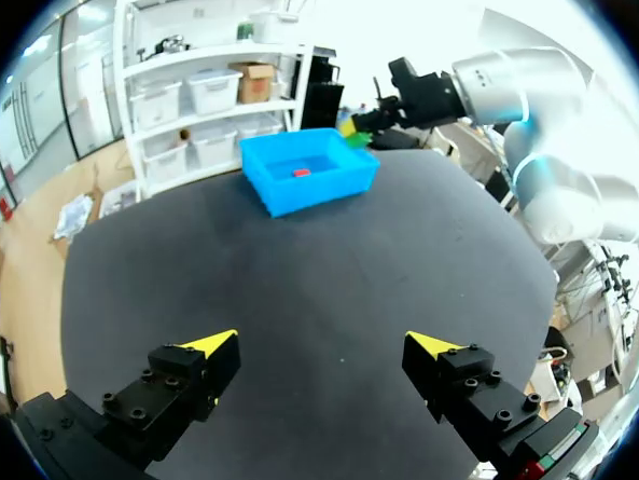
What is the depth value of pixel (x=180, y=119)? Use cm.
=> It's about 97.6 cm away.
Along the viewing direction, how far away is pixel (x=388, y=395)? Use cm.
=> About 21.7 cm.
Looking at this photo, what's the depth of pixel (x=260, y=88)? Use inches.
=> That's 45.3 in.
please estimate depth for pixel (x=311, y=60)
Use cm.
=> Depth: 138.1 cm.
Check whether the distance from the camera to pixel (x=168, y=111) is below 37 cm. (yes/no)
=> no
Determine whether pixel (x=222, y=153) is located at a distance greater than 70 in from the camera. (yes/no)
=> no
